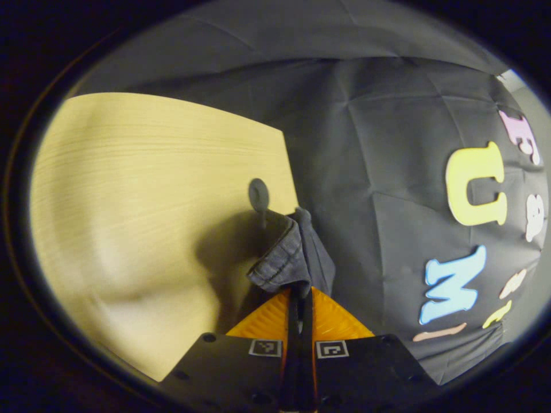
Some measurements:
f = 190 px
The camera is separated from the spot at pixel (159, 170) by 0.184 m.
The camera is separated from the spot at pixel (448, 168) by 0.395 m.
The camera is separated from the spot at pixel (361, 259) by 0.575 m.
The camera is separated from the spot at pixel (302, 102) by 0.661 m.
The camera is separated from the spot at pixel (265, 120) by 0.763 m.
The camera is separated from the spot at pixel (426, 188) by 0.438 m.
